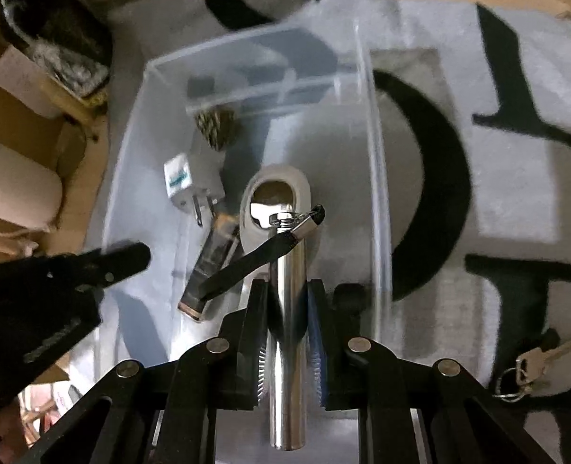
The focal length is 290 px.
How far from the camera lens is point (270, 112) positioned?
223 millimetres

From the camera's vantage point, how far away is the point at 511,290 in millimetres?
145

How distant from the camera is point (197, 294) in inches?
7.55

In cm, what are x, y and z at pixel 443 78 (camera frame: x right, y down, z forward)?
(13.1, -12.4, 19.0)

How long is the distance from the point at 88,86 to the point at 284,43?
0.644 feet

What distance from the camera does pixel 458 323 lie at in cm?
15.1

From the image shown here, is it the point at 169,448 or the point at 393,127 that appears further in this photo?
the point at 393,127

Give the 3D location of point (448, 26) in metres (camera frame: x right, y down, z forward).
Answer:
(0.153, -0.188, 0.190)

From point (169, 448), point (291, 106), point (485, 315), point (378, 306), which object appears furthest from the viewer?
point (291, 106)

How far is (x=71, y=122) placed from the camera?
33.1 centimetres

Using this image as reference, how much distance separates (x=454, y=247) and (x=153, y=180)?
0.211m

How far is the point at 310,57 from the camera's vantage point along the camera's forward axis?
6.96 inches

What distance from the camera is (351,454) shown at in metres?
0.144

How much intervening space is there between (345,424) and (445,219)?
0.145m

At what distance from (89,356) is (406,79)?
1.251 feet

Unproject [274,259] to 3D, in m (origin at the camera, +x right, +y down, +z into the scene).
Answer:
(-0.004, 0.011, 0.120)

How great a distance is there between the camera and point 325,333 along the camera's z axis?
0.292 ft

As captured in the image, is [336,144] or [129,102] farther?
[129,102]

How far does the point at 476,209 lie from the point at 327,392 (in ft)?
0.526

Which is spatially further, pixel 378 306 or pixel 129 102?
pixel 129 102

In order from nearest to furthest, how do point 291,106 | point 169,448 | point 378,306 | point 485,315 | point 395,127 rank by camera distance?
point 169,448
point 378,306
point 485,315
point 395,127
point 291,106

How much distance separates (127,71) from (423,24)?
0.947 ft

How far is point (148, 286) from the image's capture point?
0.688 feet
